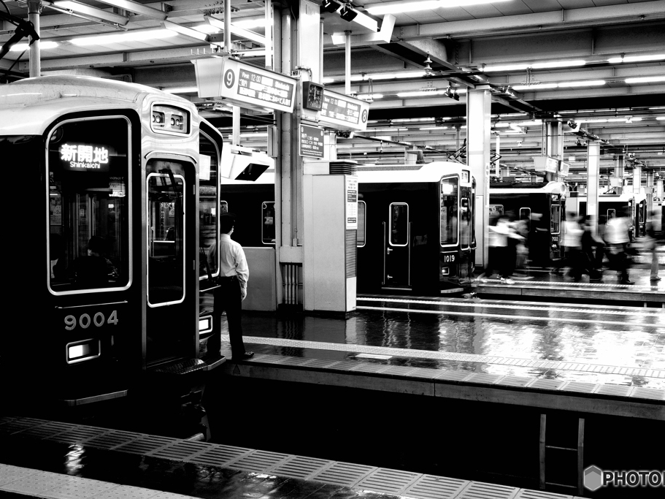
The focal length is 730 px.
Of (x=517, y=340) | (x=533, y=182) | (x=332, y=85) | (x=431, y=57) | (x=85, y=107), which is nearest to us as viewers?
(x=85, y=107)

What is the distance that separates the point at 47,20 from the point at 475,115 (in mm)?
11775

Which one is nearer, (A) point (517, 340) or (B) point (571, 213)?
(A) point (517, 340)

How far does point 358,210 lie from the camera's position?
16402 millimetres

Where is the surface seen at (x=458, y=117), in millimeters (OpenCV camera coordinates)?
(4457, -4663, 25780)

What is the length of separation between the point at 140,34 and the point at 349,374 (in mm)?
10265

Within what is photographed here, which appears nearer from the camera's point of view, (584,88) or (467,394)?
(467,394)

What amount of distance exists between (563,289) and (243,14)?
30.0 ft

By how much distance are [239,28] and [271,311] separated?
15.7 feet

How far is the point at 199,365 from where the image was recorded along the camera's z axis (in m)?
7.41

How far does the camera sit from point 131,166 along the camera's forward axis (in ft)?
22.6

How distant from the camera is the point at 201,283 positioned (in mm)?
8105

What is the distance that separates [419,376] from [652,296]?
10.2 metres

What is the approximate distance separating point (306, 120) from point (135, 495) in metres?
8.22

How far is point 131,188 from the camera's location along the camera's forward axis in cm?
690

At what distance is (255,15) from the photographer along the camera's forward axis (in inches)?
556

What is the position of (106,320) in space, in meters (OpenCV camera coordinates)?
(-2.08, 0.65, 6.74)

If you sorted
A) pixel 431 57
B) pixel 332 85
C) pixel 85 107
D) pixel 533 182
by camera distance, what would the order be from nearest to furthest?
pixel 85 107 → pixel 431 57 → pixel 332 85 → pixel 533 182

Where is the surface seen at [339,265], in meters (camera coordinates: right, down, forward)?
(0.12, 0.26, 11.87)

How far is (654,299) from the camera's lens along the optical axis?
15.6 meters

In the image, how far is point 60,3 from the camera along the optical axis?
1221 centimetres

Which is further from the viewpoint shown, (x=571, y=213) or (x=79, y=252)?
(x=571, y=213)

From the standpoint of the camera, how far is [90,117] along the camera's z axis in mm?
6587
